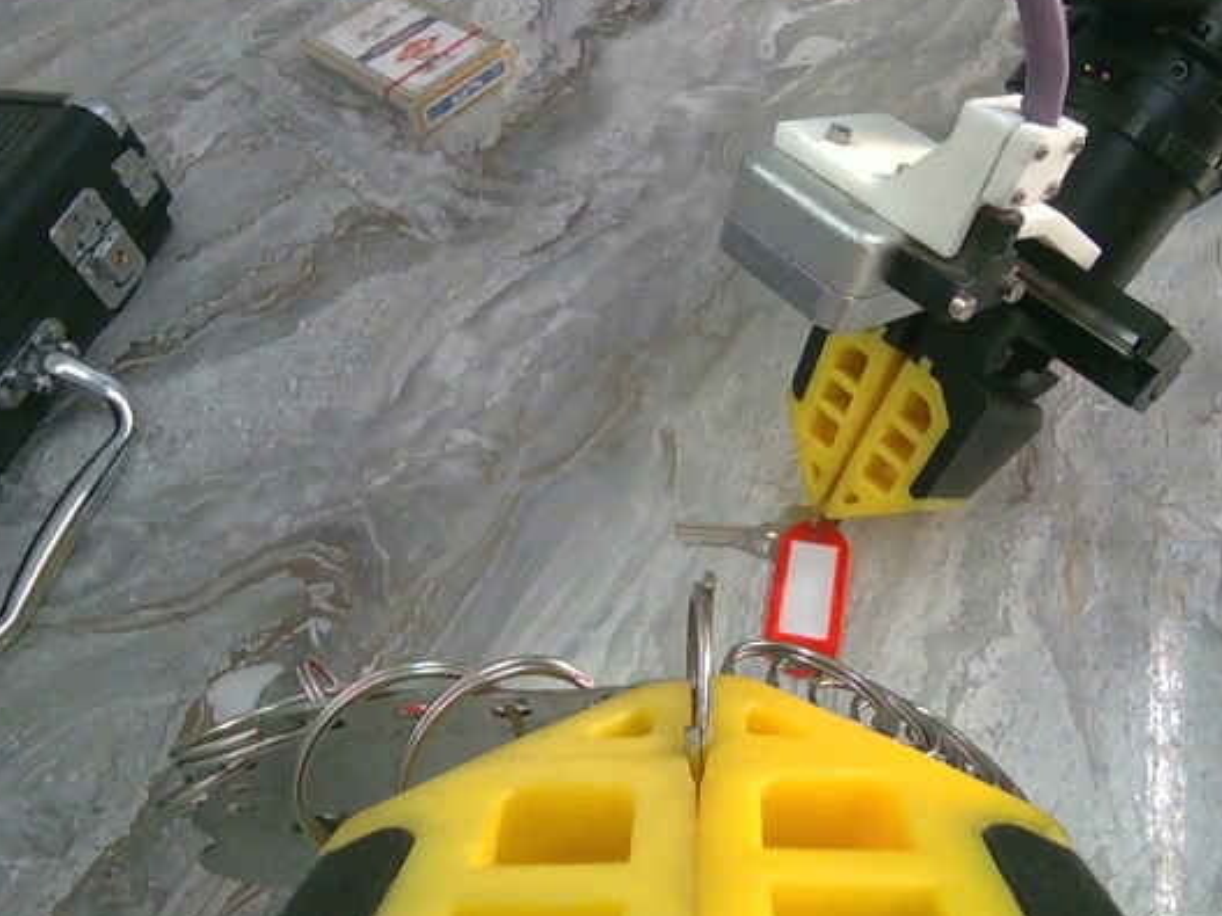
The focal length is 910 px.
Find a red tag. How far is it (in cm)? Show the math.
Pixel: (810, 583)
Opposite edges: (774, 582), (845, 591)
Size in the image = √((845 − 774)² + (591 − 582)²) = 72 px
Physical size ≈ 2.1 cm
Distance from the camera = focal length × physical size ÷ size in the image = 910 × 2.1 ÷ 72 = 26.5 cm
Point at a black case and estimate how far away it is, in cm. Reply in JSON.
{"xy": [47, 195], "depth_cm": 31.4}
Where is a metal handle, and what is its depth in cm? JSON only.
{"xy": [61, 529], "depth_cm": 29.0}
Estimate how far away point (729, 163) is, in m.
0.39
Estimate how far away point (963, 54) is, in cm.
43.2
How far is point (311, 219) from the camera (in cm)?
38.6
